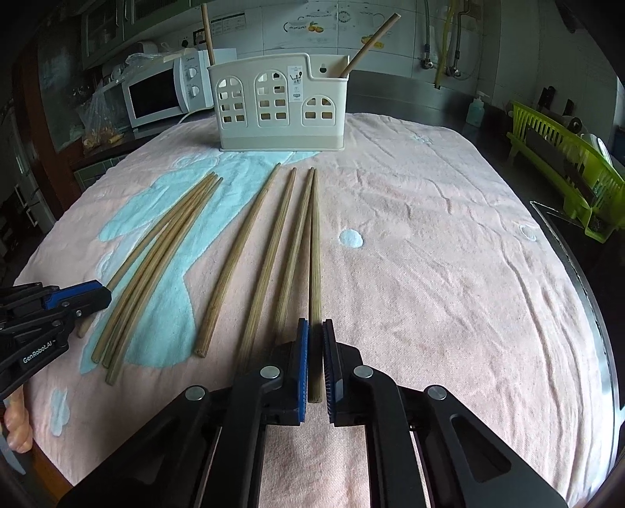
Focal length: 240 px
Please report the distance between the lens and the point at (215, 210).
22.2 centimeters
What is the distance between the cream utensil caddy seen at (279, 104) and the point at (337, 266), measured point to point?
24.2 centimeters
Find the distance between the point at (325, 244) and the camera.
18.9 centimeters
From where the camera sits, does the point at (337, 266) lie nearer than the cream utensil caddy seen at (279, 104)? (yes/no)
Yes
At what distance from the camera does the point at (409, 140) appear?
36.7 centimeters
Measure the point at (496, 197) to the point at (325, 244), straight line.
26.0 centimeters
